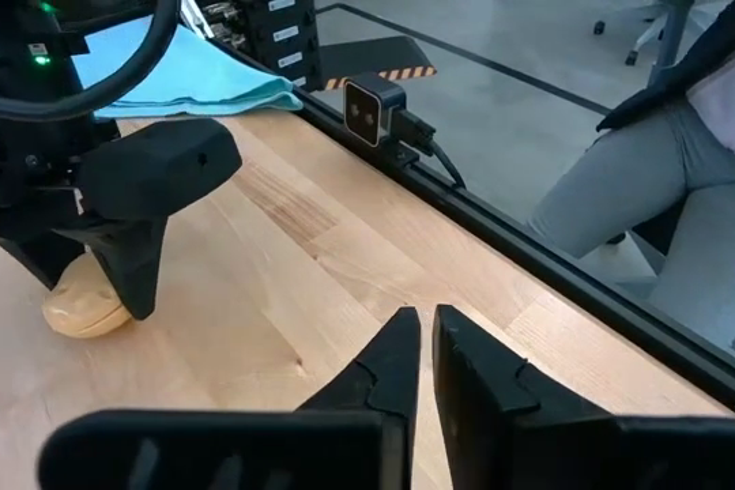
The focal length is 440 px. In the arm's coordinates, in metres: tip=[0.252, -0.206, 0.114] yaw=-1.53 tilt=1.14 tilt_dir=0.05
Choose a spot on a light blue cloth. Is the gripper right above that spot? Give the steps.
Light blue cloth: at (199, 83)
Going straight down, the gripper lands at: (420, 487)
Gap right in the image: about -0.202 m
Gap up in the image: about 0.368 m
Image right, in the arm's axes = (cos(yaw), sin(yaw)) = (cos(-1.53), sin(-1.53)) = (0.041, -0.999)
Image up, in the arm's axes = (-sin(yaw), cos(yaw)) = (0.999, 0.041)
Move = gap right * image right + gap up * image up = -0.202 * (0.041, -0.999) + 0.368 * (0.999, 0.041) = (0.359, 0.217) m
Target = tip + move = (0.252, -0.206) + (0.359, 0.217) = (0.611, 0.011) m
Distance to move = sqrt(0.359^2 + 0.217^2) = 0.419 m
Lined up (within 0.02 m)? 0.419 >= 0.02, so no
